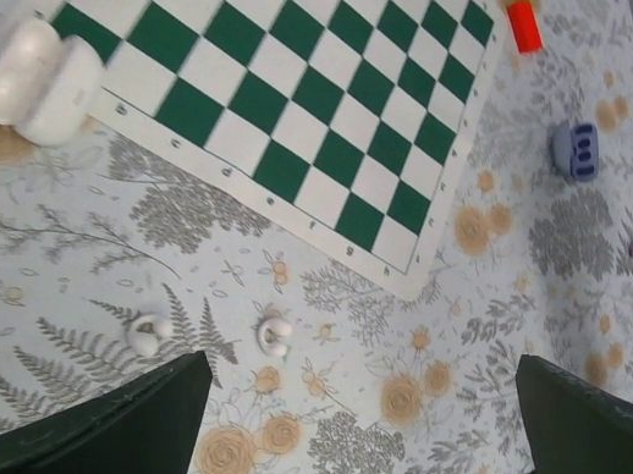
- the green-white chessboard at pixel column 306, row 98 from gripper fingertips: 0.314 metres
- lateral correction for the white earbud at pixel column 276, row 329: left
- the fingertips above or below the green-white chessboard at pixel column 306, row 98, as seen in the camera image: below
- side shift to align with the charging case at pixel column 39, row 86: left 0.183 metres
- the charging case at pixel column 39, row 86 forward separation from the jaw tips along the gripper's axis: 0.199 metres
